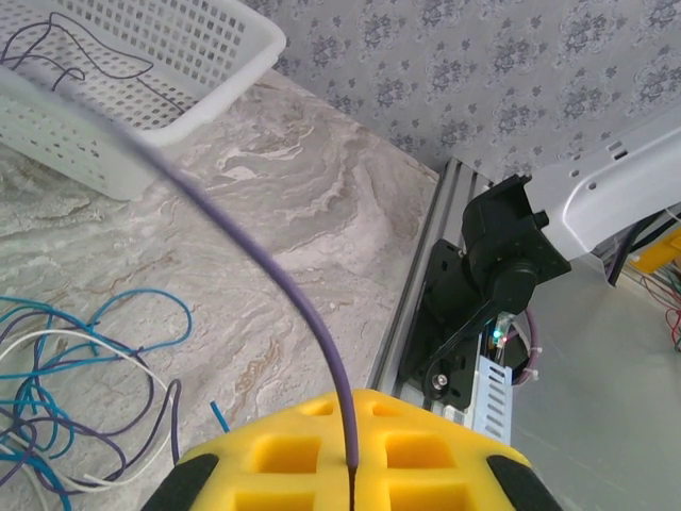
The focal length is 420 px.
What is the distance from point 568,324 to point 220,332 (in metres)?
0.425

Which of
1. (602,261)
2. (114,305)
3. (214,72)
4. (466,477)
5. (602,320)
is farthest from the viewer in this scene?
(602,261)

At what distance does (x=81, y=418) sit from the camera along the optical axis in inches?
9.63

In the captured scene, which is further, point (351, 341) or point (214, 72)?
point (214, 72)

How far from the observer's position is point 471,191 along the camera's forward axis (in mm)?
619

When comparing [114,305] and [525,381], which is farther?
[525,381]

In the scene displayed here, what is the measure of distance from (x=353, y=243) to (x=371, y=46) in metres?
0.330

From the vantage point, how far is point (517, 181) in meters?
0.334

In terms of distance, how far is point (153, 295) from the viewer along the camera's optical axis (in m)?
0.310

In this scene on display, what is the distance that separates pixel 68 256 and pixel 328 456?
311 mm

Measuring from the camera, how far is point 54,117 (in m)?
0.265

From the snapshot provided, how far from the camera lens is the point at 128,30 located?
447 millimetres

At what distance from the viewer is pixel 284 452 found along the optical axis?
0.234 feet

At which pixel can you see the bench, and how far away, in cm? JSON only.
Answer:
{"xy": [319, 202], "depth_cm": 45.5}

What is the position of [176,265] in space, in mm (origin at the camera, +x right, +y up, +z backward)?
(-136, -8, -334)

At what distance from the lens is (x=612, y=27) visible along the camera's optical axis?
498 mm

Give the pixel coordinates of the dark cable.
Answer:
(279,274)

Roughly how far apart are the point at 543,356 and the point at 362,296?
22.4 cm

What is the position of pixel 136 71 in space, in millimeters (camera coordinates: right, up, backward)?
(-226, 200, -448)
